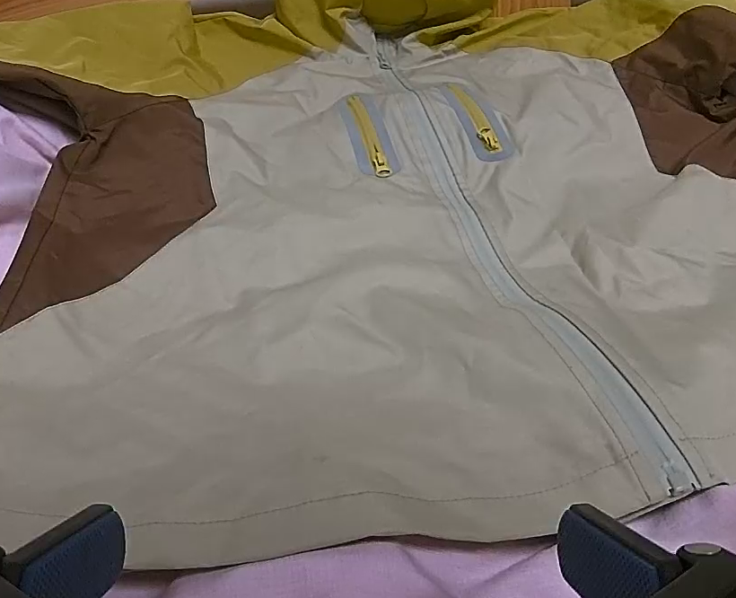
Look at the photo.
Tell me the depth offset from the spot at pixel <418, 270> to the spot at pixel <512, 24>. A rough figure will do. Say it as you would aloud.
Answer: Thirty centimetres.
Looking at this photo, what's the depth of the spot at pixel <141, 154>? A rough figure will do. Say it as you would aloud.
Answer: Forty-six centimetres.
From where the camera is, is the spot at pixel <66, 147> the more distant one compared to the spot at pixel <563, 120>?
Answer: Nope.
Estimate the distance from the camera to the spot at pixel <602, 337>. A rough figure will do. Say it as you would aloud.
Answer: Thirty-one centimetres.
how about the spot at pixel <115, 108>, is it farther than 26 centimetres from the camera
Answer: Yep.
